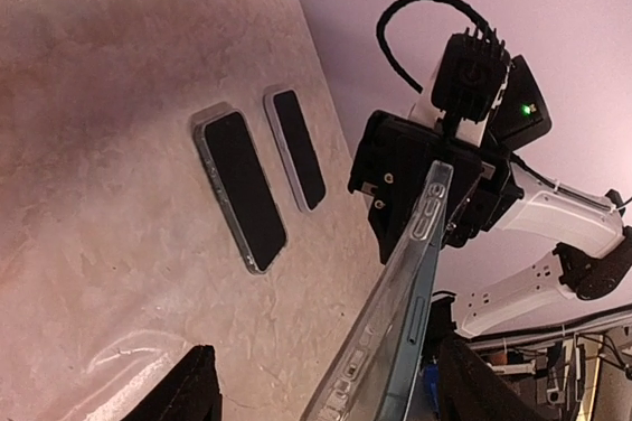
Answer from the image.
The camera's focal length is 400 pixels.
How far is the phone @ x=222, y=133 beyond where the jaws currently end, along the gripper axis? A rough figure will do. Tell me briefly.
The phone @ x=222, y=133 lies ahead of the gripper tips, along the gripper axis, by 10 inches.
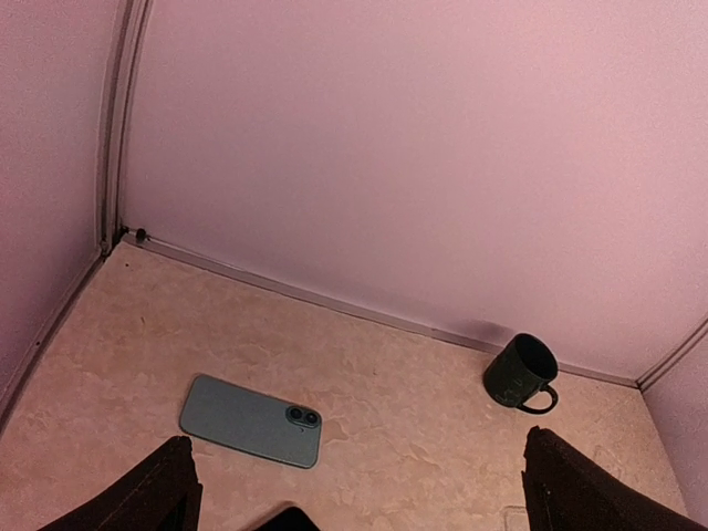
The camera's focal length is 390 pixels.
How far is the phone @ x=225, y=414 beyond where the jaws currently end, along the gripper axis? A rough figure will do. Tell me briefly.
The phone @ x=225, y=414 lies ahead of the gripper tips, along the gripper axis, by 8 inches.
